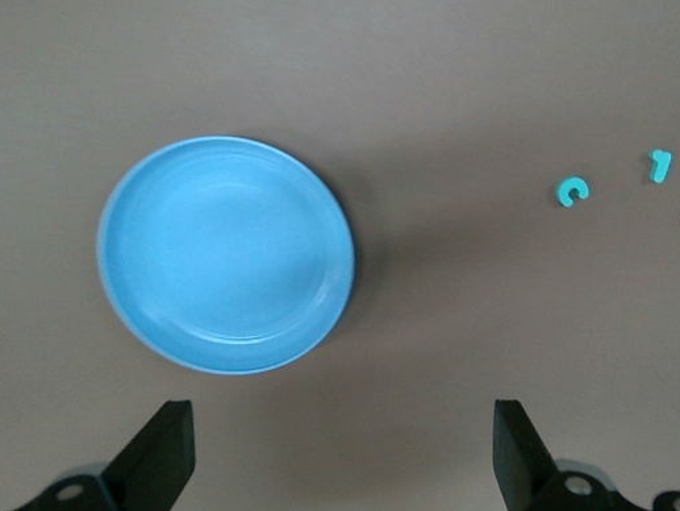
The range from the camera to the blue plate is 41.9 cm.
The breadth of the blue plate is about 19.9 cm.
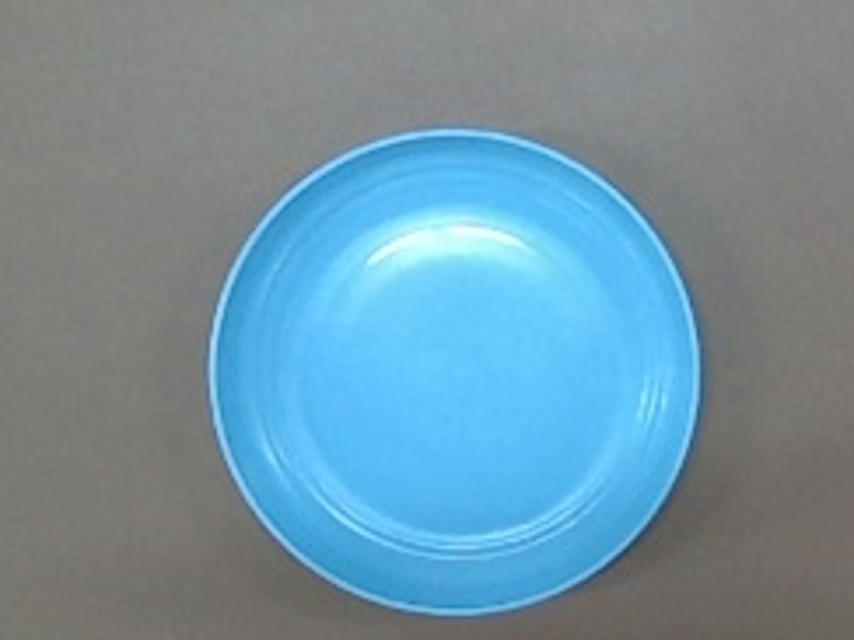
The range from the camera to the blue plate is 56.8 cm.
